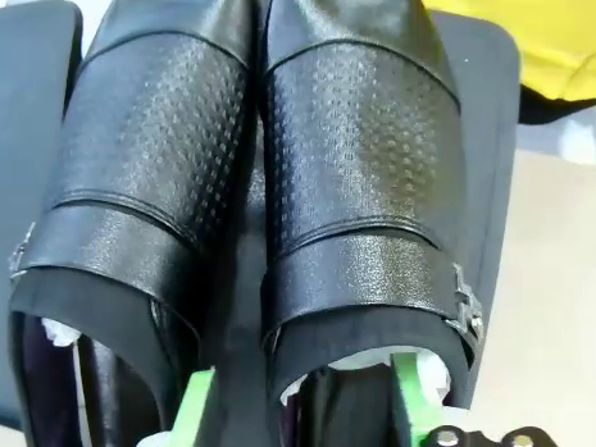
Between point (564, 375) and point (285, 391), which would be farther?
point (564, 375)

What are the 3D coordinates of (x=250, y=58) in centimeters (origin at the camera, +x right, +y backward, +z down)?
(-2.0, -18.5, -6.9)

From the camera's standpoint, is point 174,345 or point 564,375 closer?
point 174,345

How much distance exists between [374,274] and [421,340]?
22 mm

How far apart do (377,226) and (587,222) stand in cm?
26.5

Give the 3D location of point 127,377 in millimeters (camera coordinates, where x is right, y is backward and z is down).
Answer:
(-76, -189, 67)

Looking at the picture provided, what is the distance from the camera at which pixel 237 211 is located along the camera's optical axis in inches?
8.70

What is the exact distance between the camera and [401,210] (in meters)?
0.138

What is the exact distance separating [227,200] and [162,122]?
4.0cm

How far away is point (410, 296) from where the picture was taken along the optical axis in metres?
0.122

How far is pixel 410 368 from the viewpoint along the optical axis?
12.0cm

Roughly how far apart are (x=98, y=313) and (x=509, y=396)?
28.4 cm

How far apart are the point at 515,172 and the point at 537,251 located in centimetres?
6.0

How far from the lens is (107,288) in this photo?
0.420 ft

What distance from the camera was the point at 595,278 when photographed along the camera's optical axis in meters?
0.304

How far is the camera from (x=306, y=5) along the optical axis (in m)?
0.168

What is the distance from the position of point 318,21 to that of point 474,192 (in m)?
0.109

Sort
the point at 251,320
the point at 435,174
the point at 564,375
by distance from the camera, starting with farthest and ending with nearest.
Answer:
1. the point at 564,375
2. the point at 251,320
3. the point at 435,174

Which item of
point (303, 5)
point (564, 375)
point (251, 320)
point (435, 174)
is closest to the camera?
point (435, 174)

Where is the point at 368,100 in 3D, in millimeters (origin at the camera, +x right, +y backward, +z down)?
(24, -152, -41)

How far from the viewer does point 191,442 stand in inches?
3.94

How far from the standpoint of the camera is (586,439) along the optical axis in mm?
284

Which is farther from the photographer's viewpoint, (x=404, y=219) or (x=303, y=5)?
(x=303, y=5)
